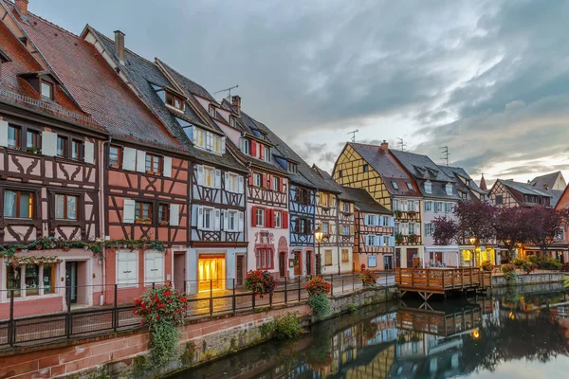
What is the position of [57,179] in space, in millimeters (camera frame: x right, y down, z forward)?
(-7950, -349, 16141)

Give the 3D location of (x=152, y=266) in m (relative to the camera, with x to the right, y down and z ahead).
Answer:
(-5.68, 3.32, 19.80)

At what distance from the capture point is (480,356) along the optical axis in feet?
60.0

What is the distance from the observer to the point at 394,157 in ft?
173

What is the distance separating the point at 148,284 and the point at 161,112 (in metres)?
9.33

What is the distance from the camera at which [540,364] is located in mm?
17094

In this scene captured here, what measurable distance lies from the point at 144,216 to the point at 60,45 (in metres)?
9.21

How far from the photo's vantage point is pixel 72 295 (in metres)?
15.0

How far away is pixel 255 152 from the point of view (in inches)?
1169

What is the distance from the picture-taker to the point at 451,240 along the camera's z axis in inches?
1977

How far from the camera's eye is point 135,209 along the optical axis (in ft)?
63.6

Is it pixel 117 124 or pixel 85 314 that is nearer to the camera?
pixel 85 314

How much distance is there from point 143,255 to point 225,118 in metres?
12.9

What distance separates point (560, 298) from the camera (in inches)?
1344

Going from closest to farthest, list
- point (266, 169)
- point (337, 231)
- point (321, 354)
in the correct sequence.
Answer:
1. point (321, 354)
2. point (266, 169)
3. point (337, 231)

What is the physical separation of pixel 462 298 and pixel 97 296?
83.5 ft

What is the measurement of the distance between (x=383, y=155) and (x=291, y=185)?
871 inches

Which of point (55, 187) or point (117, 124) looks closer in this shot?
point (55, 187)

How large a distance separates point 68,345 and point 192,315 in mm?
4395

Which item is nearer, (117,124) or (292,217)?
(117,124)

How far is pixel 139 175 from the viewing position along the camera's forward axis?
1964cm

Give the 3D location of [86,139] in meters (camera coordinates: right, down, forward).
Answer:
(-7.43, -1.87, 17.33)

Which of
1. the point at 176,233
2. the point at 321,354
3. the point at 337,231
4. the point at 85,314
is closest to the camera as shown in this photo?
the point at 85,314
